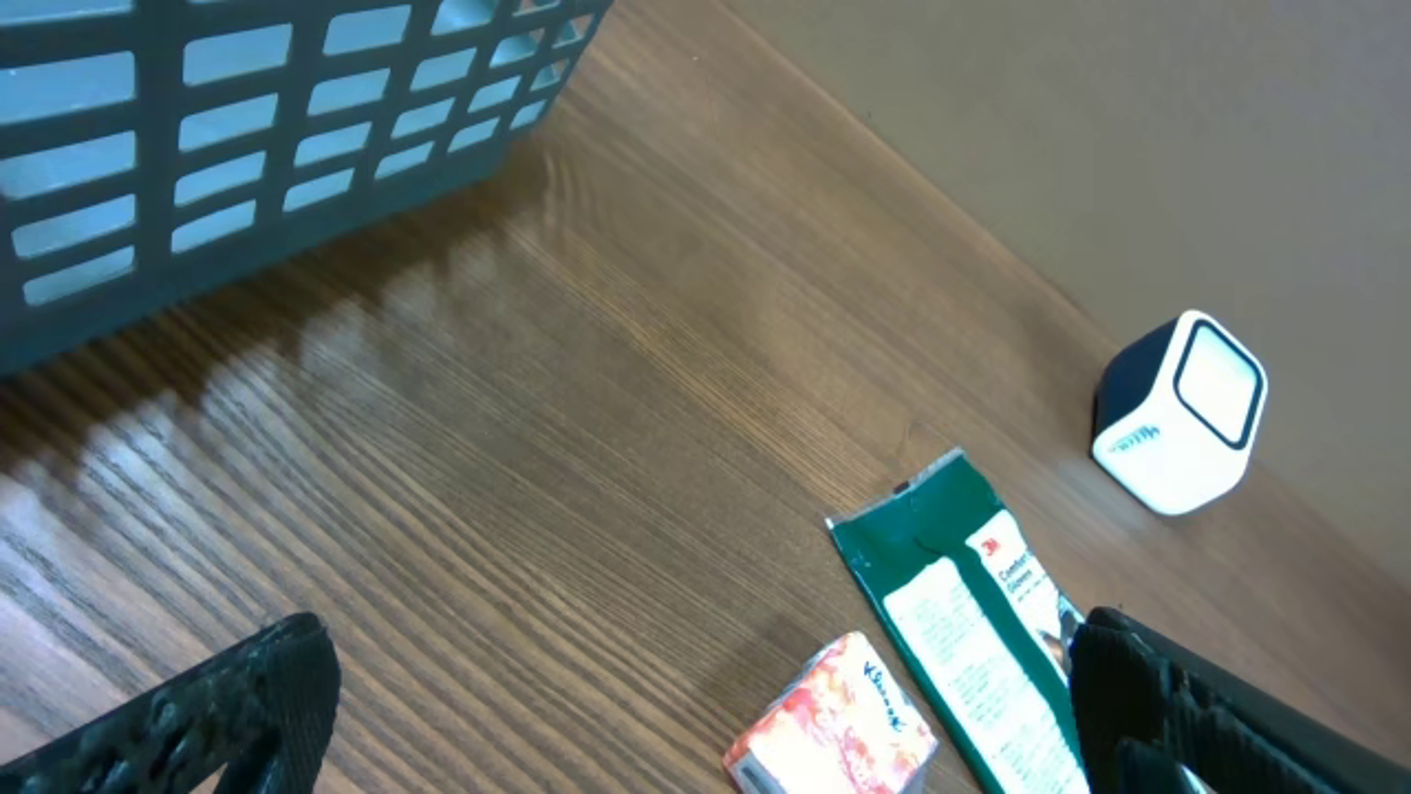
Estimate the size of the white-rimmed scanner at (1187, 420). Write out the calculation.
Real span ≈ 11.9 cm
Edge pixels: (1121, 353), (1242, 475)
Span in pixels = √((1242 − 1121)² + (475 − 353)²) = 172 px
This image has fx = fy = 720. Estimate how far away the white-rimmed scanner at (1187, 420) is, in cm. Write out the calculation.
Distance = focal length × real span ÷ span in pixels = 720 × 11.9 ÷ 172 = 49.8 cm
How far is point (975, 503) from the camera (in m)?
0.400
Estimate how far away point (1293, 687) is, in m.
0.490
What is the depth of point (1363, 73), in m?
0.466
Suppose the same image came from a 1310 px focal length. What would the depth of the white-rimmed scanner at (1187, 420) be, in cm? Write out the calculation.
Distance = focal length × real span ÷ span in pixels = 1310 × 11.9 ÷ 172 = 90.6 cm
